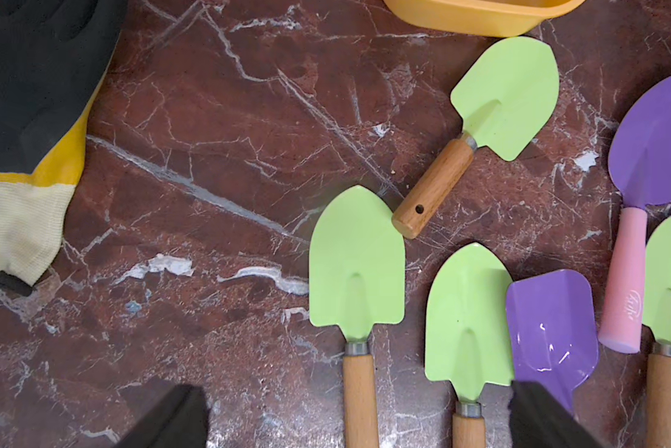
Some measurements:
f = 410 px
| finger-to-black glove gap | 306 mm |
